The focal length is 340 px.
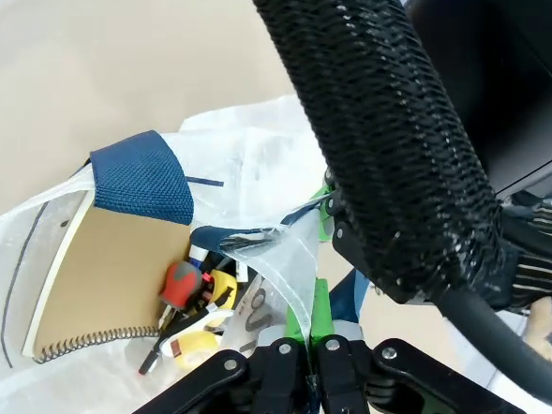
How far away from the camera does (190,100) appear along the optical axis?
1.233 feet

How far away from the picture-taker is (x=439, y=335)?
48.4 cm

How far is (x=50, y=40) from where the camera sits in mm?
314

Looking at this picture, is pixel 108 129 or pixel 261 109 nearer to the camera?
pixel 108 129

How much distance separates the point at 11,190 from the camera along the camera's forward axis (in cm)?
28.5

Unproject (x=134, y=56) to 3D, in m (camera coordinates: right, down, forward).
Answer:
(-0.165, -0.180, 0.354)

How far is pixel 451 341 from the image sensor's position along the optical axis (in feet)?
1.623

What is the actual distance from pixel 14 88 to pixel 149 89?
0.166 metres

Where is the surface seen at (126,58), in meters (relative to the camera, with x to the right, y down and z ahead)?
(-0.174, -0.177, 0.351)

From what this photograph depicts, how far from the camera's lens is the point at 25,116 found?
29.6 cm

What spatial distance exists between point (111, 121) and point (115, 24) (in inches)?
5.24

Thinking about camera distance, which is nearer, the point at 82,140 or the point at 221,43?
the point at 82,140

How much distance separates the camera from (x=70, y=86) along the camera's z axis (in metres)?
0.322

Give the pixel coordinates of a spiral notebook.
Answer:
(103, 272)

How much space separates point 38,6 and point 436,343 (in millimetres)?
757

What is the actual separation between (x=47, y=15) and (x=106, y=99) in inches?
6.23

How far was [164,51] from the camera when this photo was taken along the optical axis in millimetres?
369
